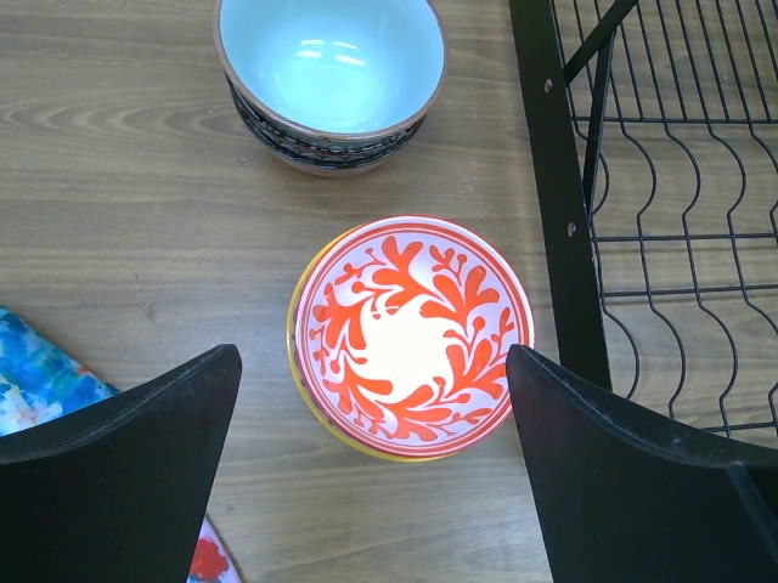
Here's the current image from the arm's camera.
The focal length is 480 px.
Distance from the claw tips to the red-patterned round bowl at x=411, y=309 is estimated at 12 centimeters.
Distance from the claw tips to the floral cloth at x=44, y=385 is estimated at 20 centimeters.
